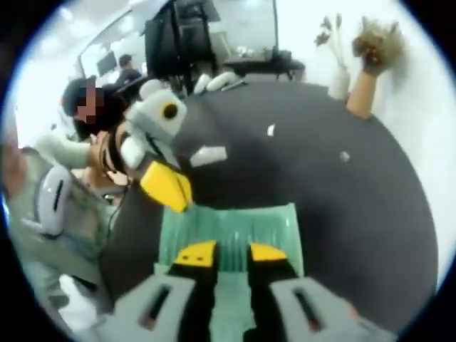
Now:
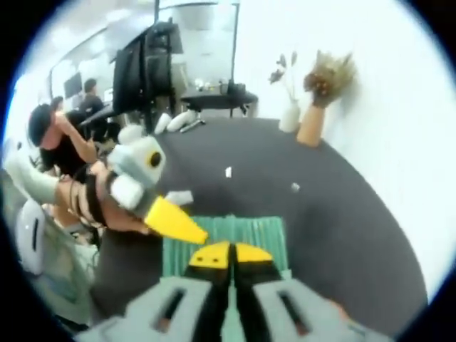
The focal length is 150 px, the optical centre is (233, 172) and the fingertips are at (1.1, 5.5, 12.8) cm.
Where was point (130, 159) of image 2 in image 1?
[142, 112]
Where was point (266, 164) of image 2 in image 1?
[313, 127]
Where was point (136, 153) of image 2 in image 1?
[149, 106]
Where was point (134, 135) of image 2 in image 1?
[151, 89]
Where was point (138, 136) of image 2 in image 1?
[155, 89]
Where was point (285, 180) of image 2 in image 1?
[331, 148]
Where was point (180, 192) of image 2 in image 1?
[214, 148]
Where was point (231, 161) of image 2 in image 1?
[274, 120]
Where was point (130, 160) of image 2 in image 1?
[142, 114]
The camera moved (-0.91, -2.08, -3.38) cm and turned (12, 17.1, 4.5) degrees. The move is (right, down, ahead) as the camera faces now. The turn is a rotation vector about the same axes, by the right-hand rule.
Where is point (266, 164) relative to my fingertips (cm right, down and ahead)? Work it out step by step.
Match in image 1: (313, 127)
Lens distortion: too large to triangulate
Estimated depth: about 36.4 cm
Right of the camera = (x - centre x) * depth / focal length = (266 - 233) * 36.4 / 150 = 8.0 cm
Down from the camera = (y - centre y) * depth / focal length = (164 - 172) * 36.4 / 150 = -1.9 cm
From the fingertips = (right, down, depth) - fingertips = (8.0, -1.9, 36.4) - (1.1, 5.5, 12.8) = (6.9, -7.4, 23.6) cm
Between the fingers? no
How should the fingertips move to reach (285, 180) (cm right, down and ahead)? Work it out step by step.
Match in image 1: (331, 148)
Lens distortion: too large to triangulate
Estimated depth: about 31.9 cm
Right of the camera: about 11.4 cm
Down from the camera: about 1.9 cm
From the fingertips = (right, down, depth) - fingertips = (11.4, 1.9, 31.9) - (1.1, 5.5, 12.8) = (10.3, -3.6, 19.1) cm
Between the fingers? no
